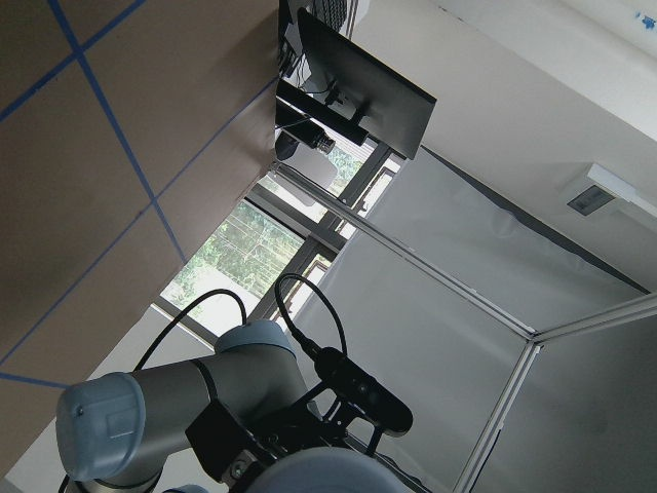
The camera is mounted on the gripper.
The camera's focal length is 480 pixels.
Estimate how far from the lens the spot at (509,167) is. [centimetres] 271.5 cm
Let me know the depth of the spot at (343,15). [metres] 1.429 m
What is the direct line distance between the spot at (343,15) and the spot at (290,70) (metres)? 0.403 m
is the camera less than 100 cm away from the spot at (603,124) no
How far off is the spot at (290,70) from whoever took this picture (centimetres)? 115.8 cm
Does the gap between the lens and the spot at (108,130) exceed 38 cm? yes
